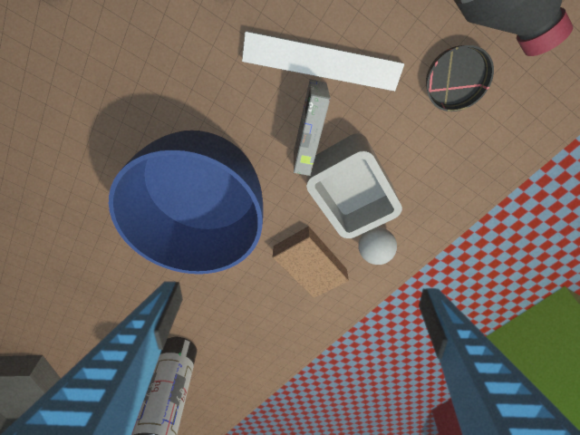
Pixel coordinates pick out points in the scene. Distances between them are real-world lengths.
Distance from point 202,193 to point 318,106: 157 mm
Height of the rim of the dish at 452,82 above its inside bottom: 9 mm
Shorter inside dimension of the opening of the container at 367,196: 50 mm
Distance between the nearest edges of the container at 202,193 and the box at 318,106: 34 mm
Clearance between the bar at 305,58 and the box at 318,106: 5 mm
